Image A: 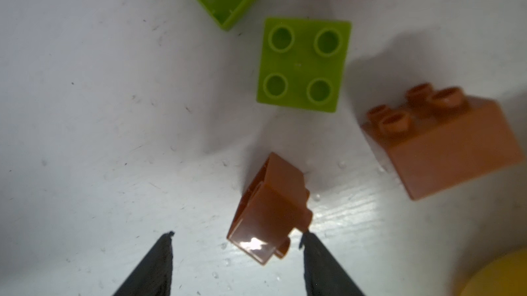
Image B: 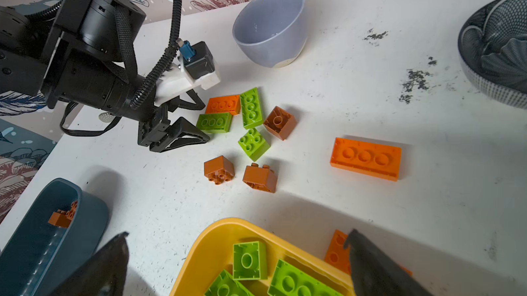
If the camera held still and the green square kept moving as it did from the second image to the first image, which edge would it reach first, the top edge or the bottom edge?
the top edge
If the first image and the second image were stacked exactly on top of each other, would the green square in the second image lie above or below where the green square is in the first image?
below
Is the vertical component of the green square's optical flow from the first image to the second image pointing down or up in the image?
down
